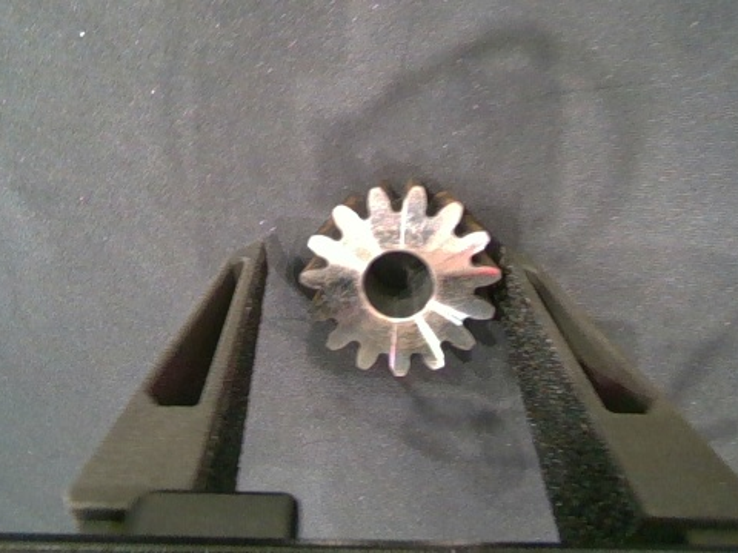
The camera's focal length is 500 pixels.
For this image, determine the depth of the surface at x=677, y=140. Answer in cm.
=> About 12.2 cm
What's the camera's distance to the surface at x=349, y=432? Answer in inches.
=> About 5.7 in
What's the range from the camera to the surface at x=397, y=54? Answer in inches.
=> About 4.6 in
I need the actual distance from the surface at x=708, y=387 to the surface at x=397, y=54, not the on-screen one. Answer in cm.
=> About 11.9 cm
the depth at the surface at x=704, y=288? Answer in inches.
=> About 5.2 in
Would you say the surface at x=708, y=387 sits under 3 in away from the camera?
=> Nope
